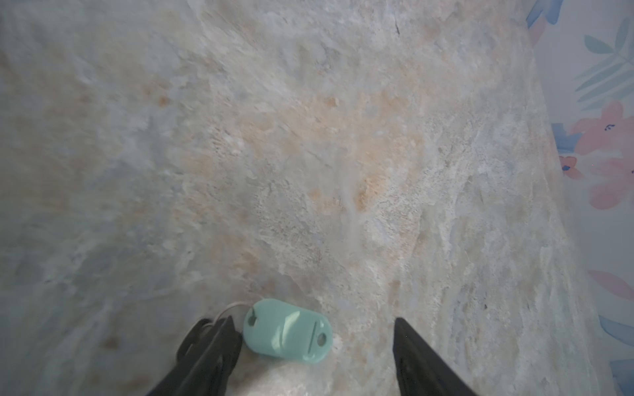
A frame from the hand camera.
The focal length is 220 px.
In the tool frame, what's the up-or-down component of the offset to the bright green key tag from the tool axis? Down by 12 mm
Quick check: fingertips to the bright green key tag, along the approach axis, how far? About 6 mm
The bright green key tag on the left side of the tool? Yes
